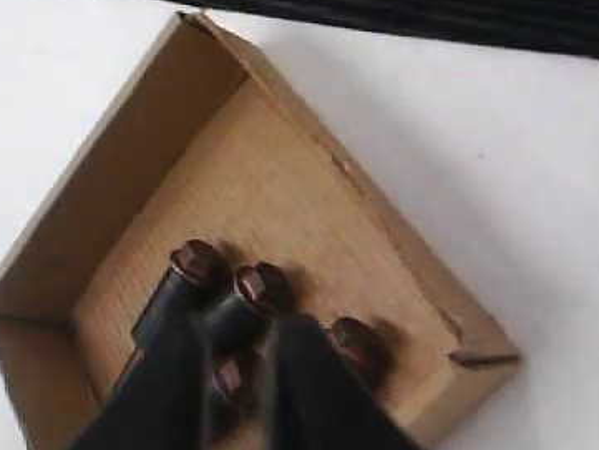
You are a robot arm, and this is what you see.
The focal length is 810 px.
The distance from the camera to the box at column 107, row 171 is 0.302 metres.
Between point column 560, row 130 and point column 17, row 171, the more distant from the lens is point column 17, row 171.
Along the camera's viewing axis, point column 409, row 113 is 0.260 metres out.
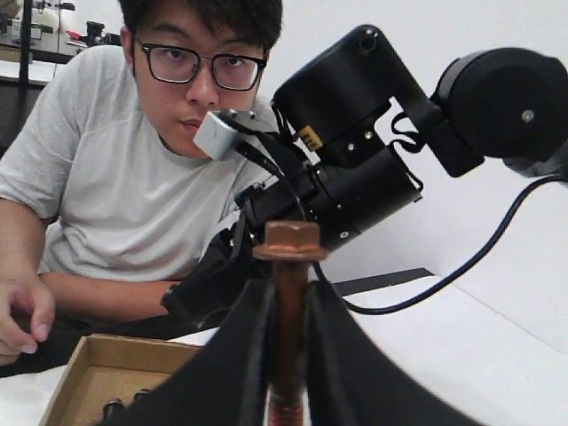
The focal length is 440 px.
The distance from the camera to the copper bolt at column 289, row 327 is 0.110 metres.
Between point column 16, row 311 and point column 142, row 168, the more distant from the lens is point column 142, row 168.
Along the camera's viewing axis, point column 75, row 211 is 0.660 metres out.
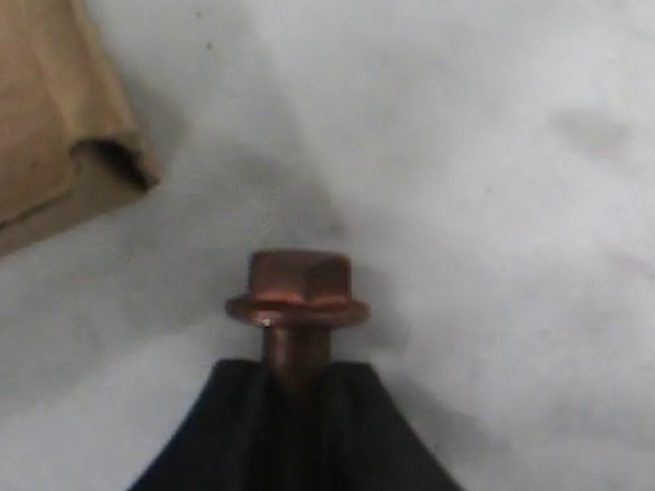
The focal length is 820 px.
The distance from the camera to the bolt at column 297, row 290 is 0.109 metres.
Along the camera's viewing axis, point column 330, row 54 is 0.130 metres out.
